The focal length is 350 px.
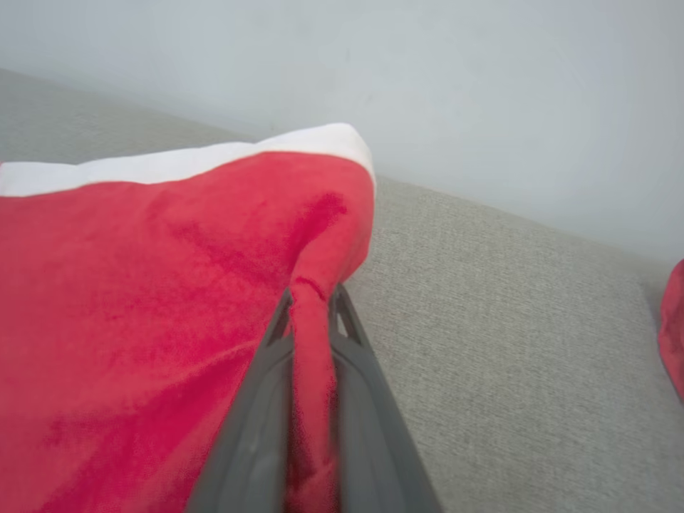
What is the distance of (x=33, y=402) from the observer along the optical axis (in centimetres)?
13.4

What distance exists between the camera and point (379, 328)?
0.560 feet

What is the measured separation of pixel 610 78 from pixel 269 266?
1.262 feet

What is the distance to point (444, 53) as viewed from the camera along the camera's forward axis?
376 mm

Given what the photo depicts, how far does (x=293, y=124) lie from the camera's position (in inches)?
18.49

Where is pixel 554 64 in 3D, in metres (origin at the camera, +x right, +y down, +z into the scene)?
(0.206, -0.185, 0.355)

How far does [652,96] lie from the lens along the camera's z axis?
1.135 feet

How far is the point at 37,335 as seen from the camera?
15.3cm

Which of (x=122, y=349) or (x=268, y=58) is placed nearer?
(x=122, y=349)

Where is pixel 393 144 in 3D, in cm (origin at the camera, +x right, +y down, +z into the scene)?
(6.4, -13.9, 45.0)

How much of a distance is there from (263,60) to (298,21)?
6.3 cm

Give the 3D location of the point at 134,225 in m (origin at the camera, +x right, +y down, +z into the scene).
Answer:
(-0.114, -0.017, 0.188)

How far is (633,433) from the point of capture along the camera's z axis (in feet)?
0.489

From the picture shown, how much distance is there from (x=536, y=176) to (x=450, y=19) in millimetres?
195

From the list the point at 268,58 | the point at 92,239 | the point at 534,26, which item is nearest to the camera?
the point at 92,239

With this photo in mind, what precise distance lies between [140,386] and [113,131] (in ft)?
0.723

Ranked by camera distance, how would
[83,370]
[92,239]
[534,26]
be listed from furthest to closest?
[534,26], [92,239], [83,370]

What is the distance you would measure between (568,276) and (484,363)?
0.095m

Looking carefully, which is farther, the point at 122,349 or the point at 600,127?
the point at 600,127

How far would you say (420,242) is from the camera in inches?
8.71

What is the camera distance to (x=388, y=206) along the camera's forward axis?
24.6cm

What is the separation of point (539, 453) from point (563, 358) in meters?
0.053

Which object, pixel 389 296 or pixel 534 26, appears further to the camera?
pixel 534 26
